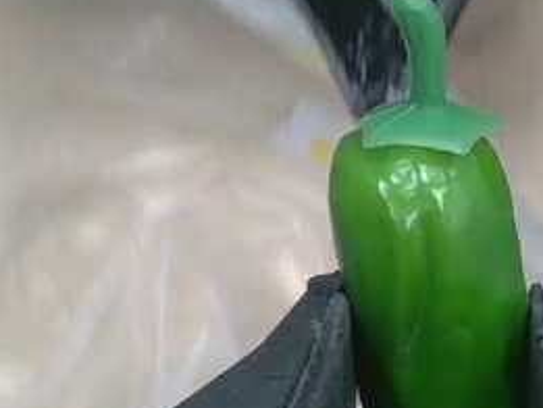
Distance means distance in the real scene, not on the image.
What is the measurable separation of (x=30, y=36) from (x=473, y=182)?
1.083 feet

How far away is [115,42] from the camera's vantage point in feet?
1.373

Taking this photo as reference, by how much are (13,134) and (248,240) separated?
0.350 ft

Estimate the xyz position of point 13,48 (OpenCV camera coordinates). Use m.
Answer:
(-0.108, -0.068, 0.416)

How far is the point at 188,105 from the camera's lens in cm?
41.2

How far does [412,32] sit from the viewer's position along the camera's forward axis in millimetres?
130

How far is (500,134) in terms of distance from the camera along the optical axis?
417 mm

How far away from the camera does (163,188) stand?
400mm

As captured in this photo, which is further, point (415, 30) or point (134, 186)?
point (134, 186)

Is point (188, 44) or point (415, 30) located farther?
point (188, 44)

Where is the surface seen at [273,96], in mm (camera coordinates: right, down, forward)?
(2, -49, 416)

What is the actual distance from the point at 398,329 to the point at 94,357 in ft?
0.877

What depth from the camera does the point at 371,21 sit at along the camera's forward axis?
21.6 centimetres

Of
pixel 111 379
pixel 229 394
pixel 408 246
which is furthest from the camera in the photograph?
pixel 111 379

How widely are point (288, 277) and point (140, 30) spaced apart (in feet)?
0.427

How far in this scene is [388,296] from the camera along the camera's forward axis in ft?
0.413

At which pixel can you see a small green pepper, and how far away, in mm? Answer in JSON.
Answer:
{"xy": [431, 246], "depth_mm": 121}

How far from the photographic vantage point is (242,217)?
0.398m
